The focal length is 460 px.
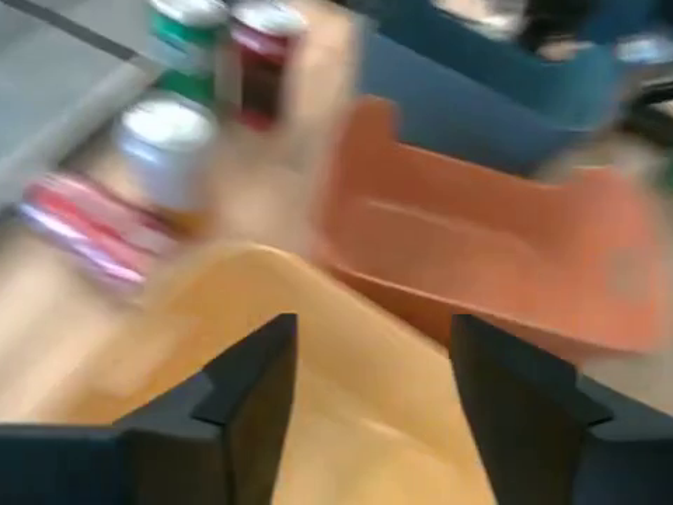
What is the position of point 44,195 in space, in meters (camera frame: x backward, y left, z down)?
(-0.349, 0.225, -0.044)

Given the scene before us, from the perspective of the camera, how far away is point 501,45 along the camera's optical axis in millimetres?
575

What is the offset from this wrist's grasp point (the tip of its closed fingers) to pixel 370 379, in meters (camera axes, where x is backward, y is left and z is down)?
(-0.222, -0.014, 0.073)

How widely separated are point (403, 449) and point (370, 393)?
56mm

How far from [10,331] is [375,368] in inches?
11.13

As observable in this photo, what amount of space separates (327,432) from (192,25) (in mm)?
364

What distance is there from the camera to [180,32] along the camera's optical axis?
15.87 inches

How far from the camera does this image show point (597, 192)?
411mm

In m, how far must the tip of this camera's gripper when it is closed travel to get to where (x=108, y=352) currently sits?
0.200

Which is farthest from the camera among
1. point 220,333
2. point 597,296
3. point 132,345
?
point 597,296

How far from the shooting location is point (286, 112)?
51.3cm

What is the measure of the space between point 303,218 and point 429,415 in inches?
8.99

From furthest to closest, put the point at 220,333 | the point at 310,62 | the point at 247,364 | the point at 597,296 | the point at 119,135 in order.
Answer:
the point at 310,62, the point at 119,135, the point at 597,296, the point at 220,333, the point at 247,364

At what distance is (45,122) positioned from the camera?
151.9 centimetres

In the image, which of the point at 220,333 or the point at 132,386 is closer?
the point at 132,386

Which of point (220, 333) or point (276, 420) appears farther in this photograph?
point (220, 333)

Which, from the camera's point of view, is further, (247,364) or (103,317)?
(103,317)

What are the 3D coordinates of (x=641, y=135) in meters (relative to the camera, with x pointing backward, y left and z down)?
(-0.642, -0.436, -0.167)

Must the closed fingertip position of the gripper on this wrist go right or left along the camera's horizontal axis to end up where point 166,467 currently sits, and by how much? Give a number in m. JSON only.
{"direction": "left", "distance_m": 0.026}

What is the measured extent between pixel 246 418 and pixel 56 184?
1.188 ft

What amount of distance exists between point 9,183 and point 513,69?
1.927 ft

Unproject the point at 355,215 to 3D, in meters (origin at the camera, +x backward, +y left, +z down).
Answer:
(-0.468, -0.019, -0.038)

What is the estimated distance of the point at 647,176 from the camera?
1.964ft

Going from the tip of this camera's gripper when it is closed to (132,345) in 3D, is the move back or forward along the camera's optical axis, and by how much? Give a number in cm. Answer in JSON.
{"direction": "forward", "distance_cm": 15.8}

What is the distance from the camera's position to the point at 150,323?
275 mm

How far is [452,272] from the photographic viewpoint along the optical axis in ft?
1.486

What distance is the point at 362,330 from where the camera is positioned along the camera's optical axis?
0.297 meters
